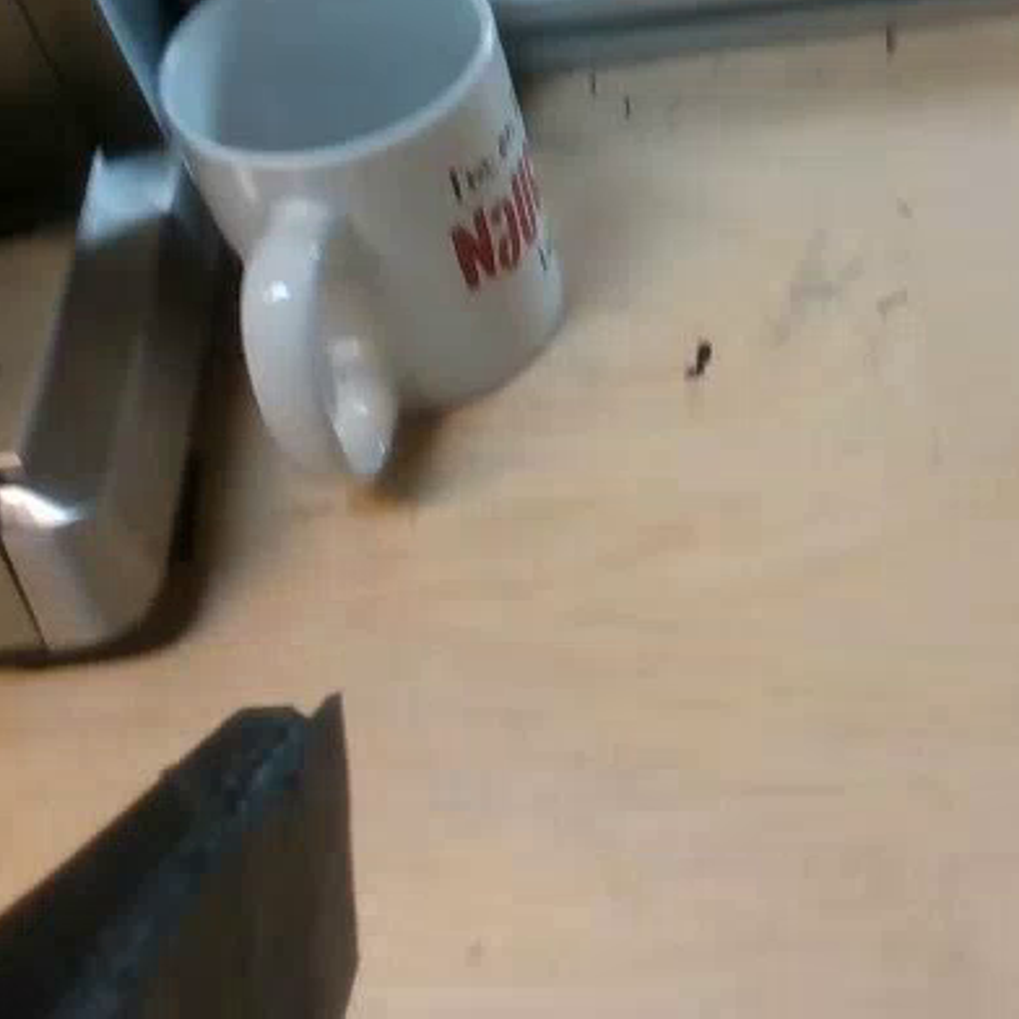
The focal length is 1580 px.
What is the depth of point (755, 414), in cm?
41.6
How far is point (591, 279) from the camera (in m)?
0.455
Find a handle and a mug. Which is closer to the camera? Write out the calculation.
Handle: at (323, 375), depth ≈ 37.2 cm
Mug: at (334, 89), depth ≈ 42.1 cm
Depths: 37.2 < 42.1
Closer: handle
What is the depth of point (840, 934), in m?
0.326
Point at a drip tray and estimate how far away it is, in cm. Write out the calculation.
Pixel: (22, 370)
Edge pixels: (33, 235), (33, 648)
Span in pixels = 648 - 235 = 413 px
Real span ≈ 10.6 cm
Distance from the camera = focal length · real span / span in pixels = 1580 · 10.6 / 413 = 40.6 cm
